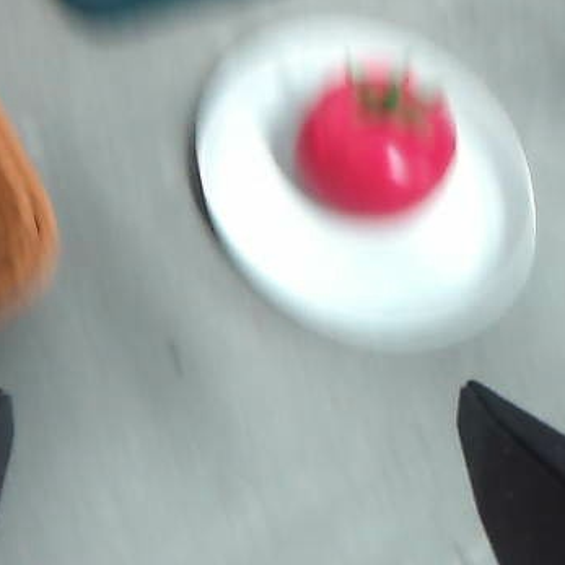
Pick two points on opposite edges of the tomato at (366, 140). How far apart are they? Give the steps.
Real size ≈ 7.5 cm
Endpoints: (310, 104), (437, 186)
Size in pixels = √((437 - 310)² + (186 - 104)²) = 151 px
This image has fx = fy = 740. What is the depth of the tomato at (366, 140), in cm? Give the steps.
Depth = focal length × real size / size in pixels = 740 × 7.5 / 151 = 36.8 cm
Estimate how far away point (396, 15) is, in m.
0.466
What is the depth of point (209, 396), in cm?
33.6
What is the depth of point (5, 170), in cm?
28.9
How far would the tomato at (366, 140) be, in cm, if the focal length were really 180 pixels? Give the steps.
Depth = focal length × real size / size in pixels = 180 × 7.5 / 151 = 8.9 cm
